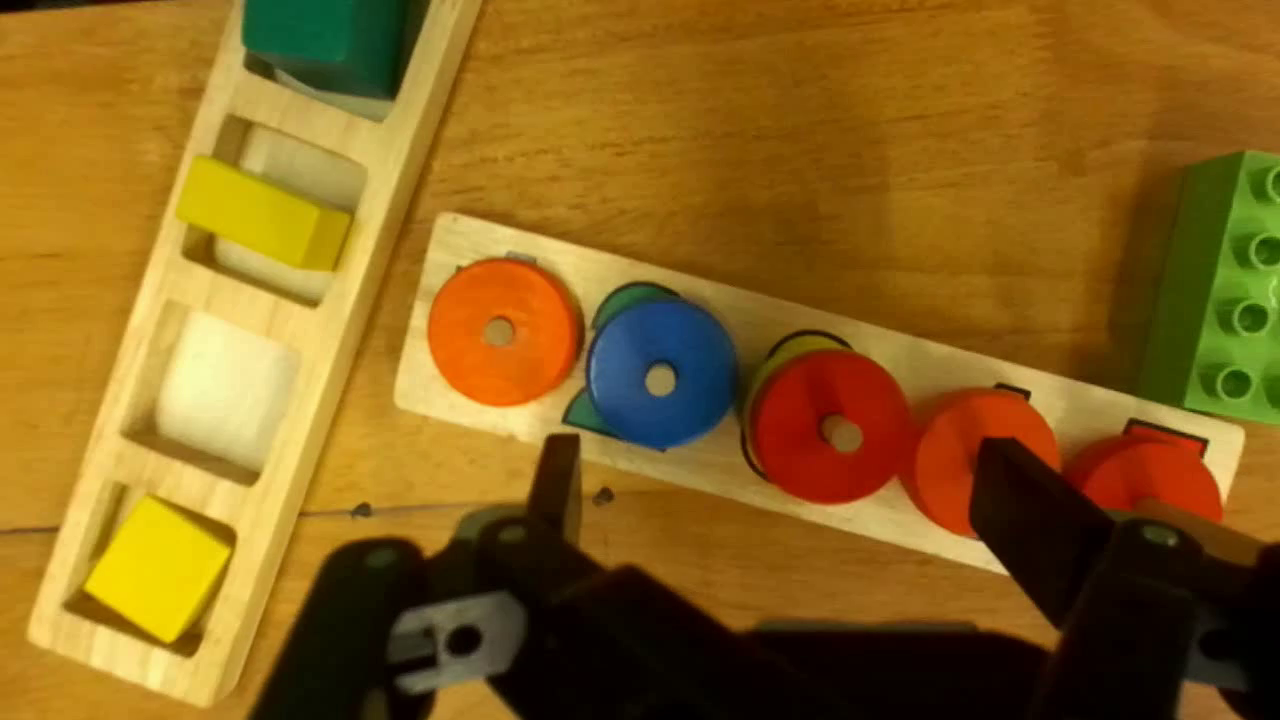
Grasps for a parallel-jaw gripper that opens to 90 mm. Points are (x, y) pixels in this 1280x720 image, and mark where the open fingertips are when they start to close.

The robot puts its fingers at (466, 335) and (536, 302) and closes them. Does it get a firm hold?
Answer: No

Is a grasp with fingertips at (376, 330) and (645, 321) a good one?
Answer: No

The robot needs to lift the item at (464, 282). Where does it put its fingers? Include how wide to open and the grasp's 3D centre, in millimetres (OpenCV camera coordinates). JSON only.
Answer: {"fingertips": [[414, 354], [589, 283]], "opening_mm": 48, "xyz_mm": [-36, -11, 185]}

